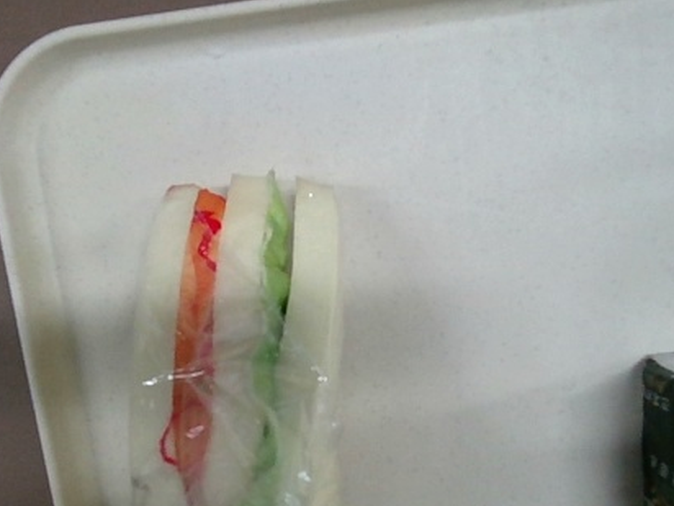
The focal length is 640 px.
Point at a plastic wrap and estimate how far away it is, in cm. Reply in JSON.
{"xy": [236, 367], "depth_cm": 14.2}
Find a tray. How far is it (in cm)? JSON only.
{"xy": [576, 153], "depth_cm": 18.9}
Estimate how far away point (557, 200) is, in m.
0.191
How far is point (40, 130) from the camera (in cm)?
19.4
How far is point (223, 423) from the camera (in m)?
0.137
